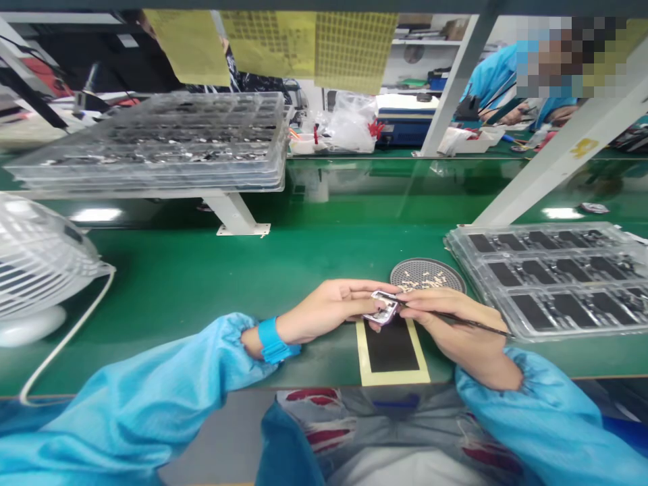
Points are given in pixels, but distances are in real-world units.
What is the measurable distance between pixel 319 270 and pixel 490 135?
821 mm

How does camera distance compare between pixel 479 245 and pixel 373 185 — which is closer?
pixel 479 245

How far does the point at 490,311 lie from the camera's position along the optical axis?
7.71 inches

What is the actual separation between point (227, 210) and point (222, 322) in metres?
0.23

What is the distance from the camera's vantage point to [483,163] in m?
0.82

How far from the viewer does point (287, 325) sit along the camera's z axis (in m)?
0.23

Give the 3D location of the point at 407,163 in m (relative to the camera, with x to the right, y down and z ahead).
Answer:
(0.306, -0.384, 0.728)

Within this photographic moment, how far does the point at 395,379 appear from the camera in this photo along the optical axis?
0.796 ft

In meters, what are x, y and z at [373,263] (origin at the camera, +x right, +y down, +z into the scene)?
(0.089, 0.048, 0.370)

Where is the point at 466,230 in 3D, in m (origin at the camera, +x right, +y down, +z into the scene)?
(0.255, -0.030, 0.349)

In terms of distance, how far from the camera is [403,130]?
669 millimetres

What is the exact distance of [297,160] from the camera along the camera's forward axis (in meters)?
0.72

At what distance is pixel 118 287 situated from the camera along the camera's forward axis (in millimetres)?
390

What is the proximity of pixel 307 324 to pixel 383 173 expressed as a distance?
0.79m

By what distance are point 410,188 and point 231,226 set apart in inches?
27.50

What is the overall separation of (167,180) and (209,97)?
0.42 m

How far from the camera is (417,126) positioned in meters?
0.67

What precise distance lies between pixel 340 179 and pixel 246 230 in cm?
54.5

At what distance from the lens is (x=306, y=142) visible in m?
0.65
